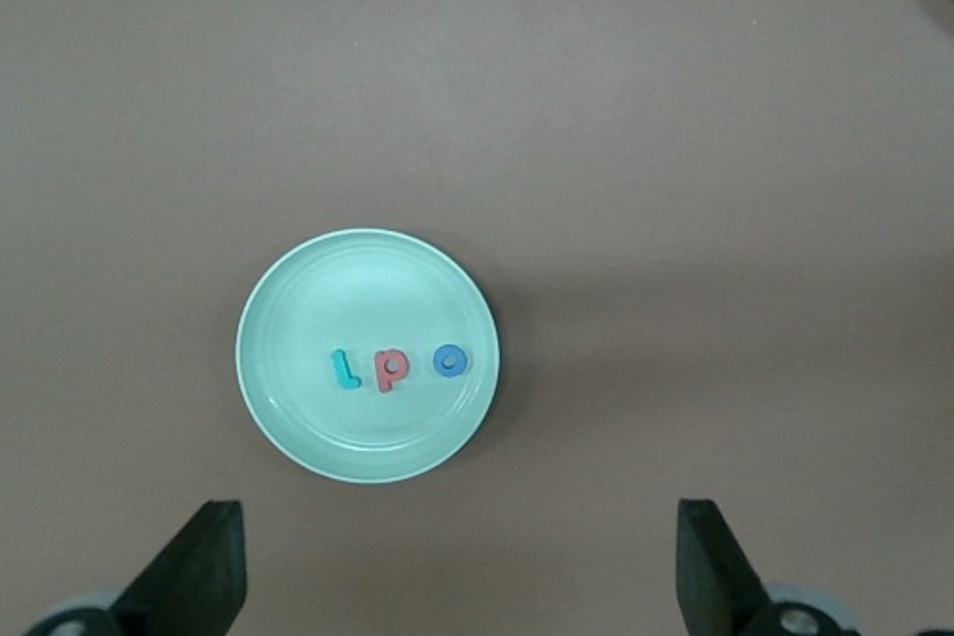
Tool tip moves 0.2 metres along its heading. Still short of the green plate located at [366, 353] afterwards?

Yep.

State whether the green plate appears left or right of the gripper.

Left.

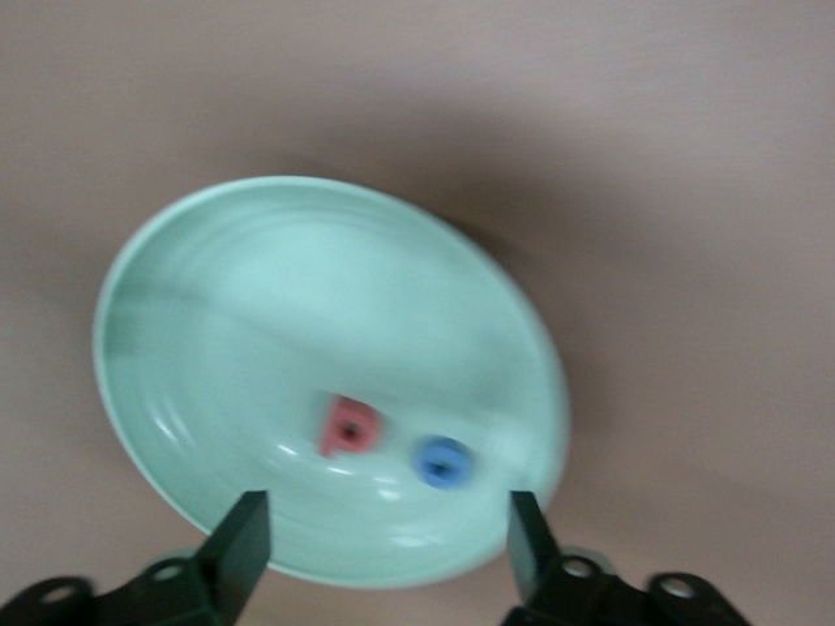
Tool tip moves 0.026 metres along its heading. Still short of the green plate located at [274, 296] afterwards?

Yep.

State whether the green plate appears left or right of the gripper.

Left.

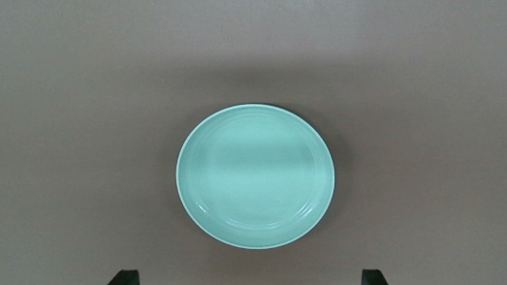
Tool tip moves 0.7 metres along its heading. Still short of the green plate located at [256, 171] afterwards?

Nope.

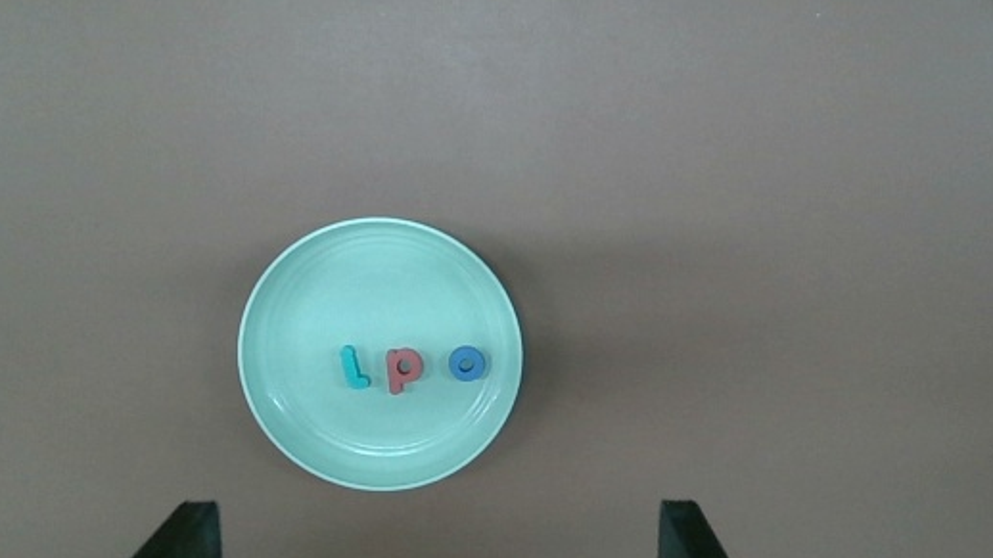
Tool tip moves 0.46 metres along its heading. Still short of the green plate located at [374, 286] afterwards?

Nope.

